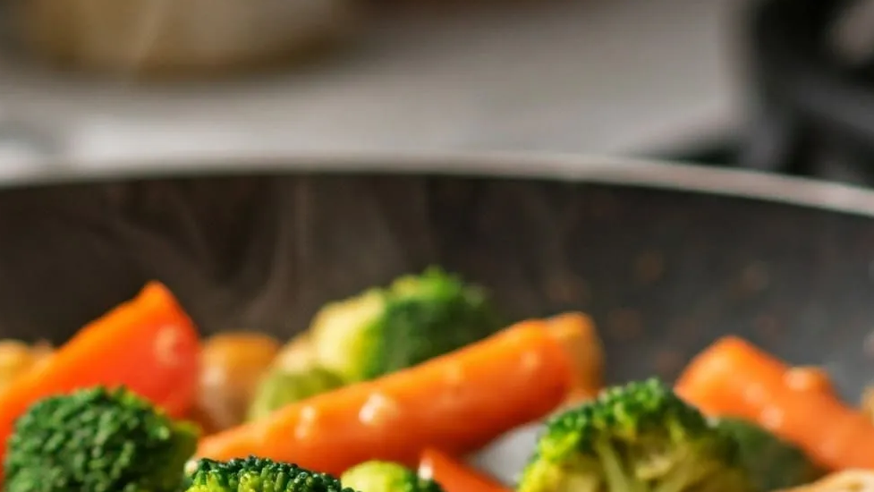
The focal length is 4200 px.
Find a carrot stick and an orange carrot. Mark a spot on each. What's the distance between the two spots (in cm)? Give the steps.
Carrot stick: pixel (416, 407), depth ≈ 67.3 cm
Orange carrot: pixel (862, 451), depth ≈ 68.8 cm
Gap across the image ≈ 7.4 cm
Depth gap = 68.8 − 67.3 = 1.5 cm
Straight-line distance = √(gap across the image² + depth gap²) = √(7.4² + 1.5²) = 7.6 cm
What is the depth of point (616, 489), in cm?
64.2
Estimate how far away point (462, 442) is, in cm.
67.9
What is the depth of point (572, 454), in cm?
64.3
